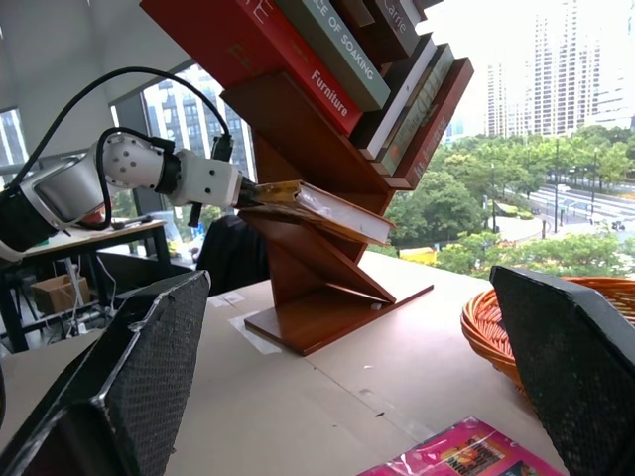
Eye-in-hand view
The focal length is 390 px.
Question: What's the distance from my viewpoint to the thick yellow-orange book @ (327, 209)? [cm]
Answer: About 42.2 centimetres.

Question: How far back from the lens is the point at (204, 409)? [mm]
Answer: About 431 millimetres.

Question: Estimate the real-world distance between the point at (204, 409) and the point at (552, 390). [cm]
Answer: About 42.4 centimetres.

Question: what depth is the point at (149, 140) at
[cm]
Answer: About 42.1 centimetres.

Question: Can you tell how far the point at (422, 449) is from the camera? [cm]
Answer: About 30.1 centimetres.

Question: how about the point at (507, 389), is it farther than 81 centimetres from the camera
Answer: No.

